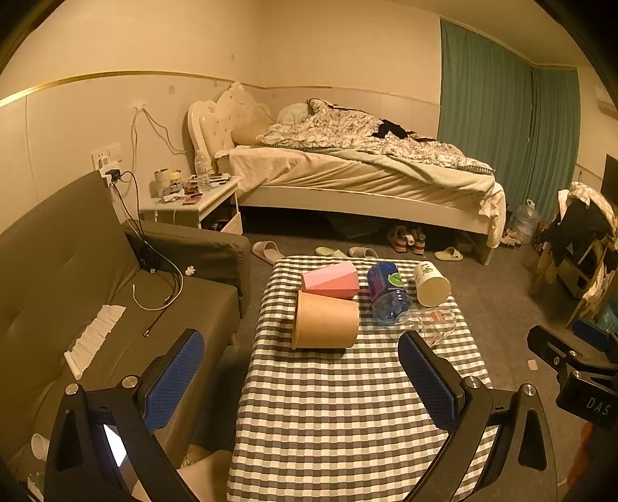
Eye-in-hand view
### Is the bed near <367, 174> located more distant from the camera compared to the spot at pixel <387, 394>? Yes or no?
yes

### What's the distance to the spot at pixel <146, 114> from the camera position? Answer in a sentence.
From where the picture was taken, the spot at pixel <146, 114> is about 82.8 cm away.

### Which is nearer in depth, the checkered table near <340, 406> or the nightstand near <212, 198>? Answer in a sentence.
Of the checkered table near <340, 406> and the nightstand near <212, 198>, the shallower in depth is the checkered table.

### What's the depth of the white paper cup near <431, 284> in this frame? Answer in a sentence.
The z-distance from the camera to the white paper cup near <431, 284> is 39.8 cm.

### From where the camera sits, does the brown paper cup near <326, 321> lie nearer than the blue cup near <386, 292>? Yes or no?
yes

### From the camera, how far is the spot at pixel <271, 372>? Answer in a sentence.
Seen from the camera, the spot at pixel <271, 372> lies at a depth of 31.7 cm.

